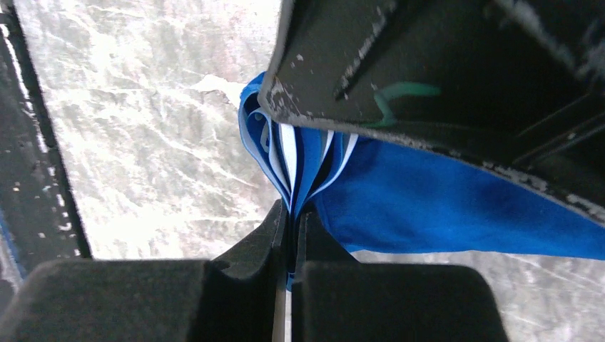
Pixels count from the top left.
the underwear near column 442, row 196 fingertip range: 70 millimetres
